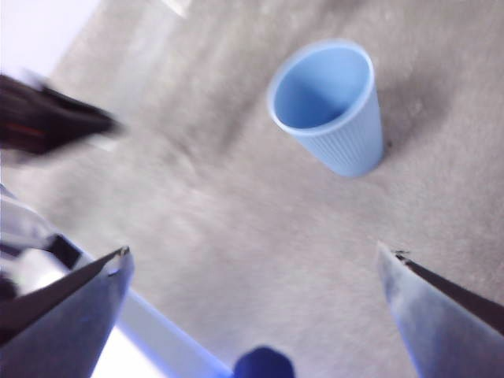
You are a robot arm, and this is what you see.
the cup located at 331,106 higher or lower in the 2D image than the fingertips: higher
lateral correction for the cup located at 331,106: right
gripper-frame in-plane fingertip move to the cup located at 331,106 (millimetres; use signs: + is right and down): (70, -22)
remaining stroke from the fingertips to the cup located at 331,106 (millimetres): 230
